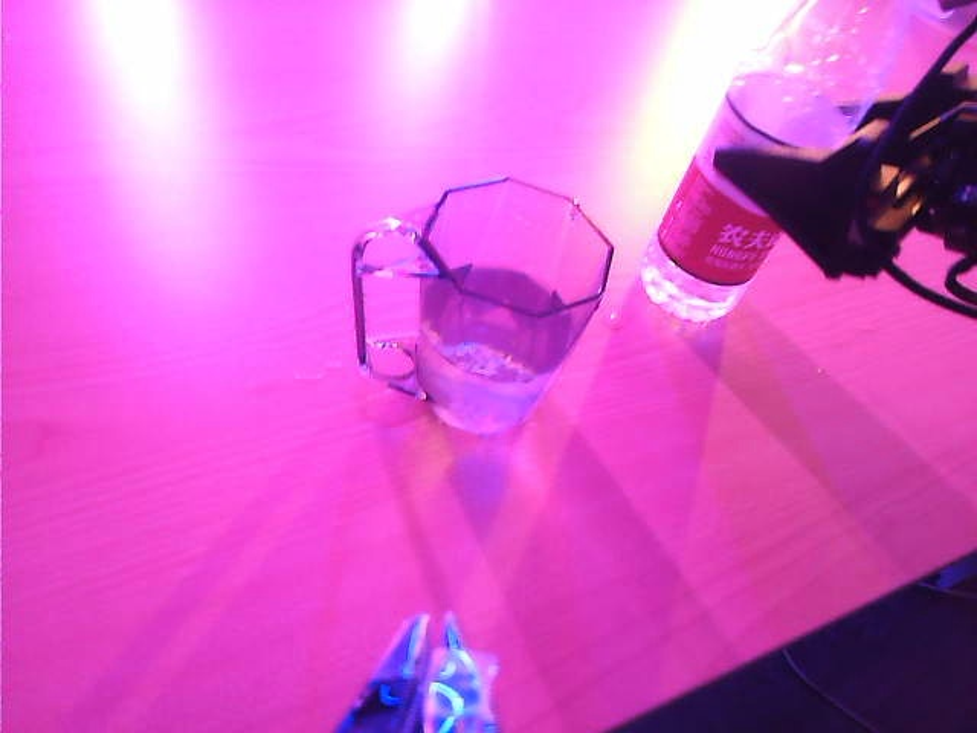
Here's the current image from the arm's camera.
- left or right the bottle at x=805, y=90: Right
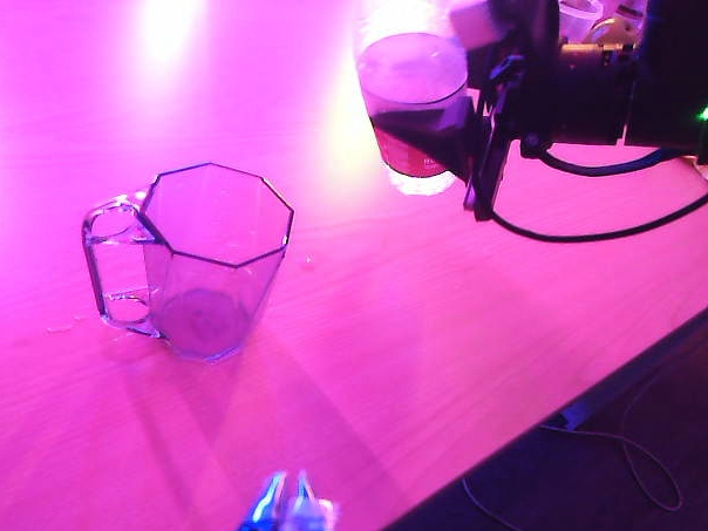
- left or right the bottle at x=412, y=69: Right
